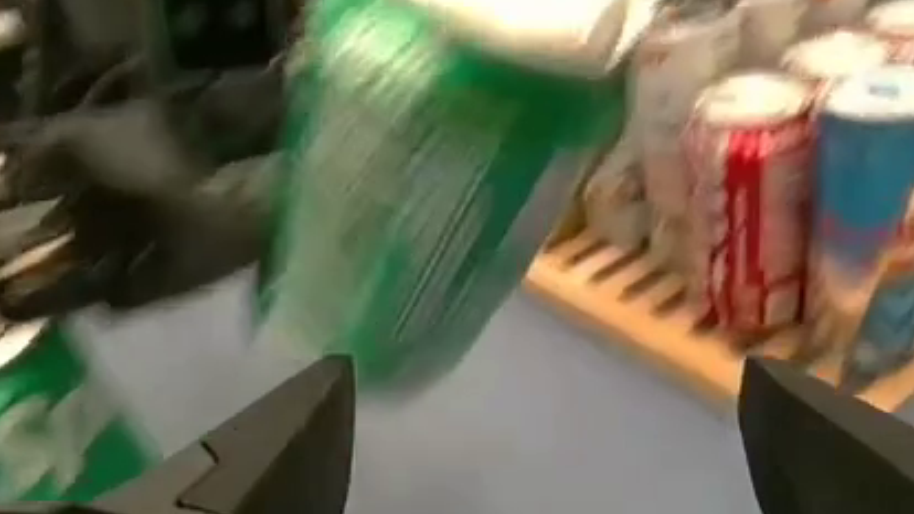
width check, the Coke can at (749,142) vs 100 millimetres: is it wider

no

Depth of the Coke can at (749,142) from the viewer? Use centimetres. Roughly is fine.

roughly 33 centimetres

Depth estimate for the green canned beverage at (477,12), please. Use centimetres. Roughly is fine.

roughly 13 centimetres

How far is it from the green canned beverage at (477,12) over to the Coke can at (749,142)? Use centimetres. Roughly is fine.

roughly 23 centimetres

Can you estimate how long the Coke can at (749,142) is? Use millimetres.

roughly 136 millimetres

